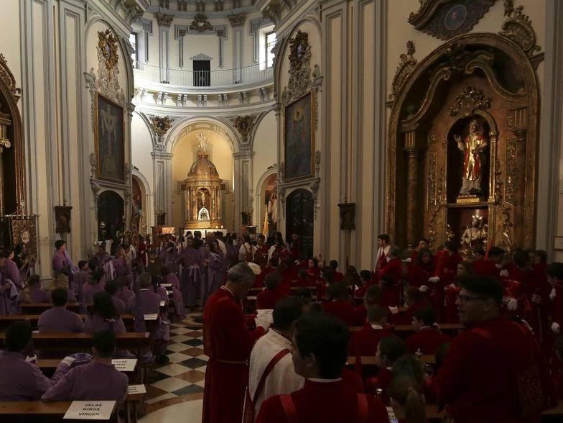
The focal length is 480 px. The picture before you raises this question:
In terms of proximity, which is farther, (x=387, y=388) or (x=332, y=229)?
(x=332, y=229)

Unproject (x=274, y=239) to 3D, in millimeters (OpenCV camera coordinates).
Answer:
(-264, 899, 14966)

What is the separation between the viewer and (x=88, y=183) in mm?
12936

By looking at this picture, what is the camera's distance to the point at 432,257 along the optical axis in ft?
31.3

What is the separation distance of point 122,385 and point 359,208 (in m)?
9.94

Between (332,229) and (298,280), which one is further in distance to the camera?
(332,229)

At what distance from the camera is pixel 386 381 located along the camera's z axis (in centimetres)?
362

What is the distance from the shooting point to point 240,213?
78.4 feet

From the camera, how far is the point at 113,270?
10.0 metres

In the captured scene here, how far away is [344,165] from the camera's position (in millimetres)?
13131

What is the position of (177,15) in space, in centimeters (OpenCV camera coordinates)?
(-504, -929, 2324)

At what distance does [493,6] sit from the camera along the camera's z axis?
10.4 meters

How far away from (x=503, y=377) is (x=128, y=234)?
1426 centimetres

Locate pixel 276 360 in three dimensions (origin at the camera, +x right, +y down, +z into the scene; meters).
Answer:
(-0.03, 0.77, 2.46)

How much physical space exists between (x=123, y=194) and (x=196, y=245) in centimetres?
485

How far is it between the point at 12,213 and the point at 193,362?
655 centimetres

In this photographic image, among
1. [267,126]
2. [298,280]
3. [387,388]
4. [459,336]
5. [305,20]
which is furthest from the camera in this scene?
[267,126]

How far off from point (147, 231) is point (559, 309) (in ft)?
60.2

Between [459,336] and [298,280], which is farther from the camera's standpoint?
[298,280]

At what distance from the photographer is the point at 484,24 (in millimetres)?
10591

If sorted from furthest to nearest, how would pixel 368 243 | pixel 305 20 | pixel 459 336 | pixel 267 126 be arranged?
pixel 267 126 > pixel 305 20 > pixel 368 243 > pixel 459 336

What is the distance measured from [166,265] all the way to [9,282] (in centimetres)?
480

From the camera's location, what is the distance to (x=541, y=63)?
963cm
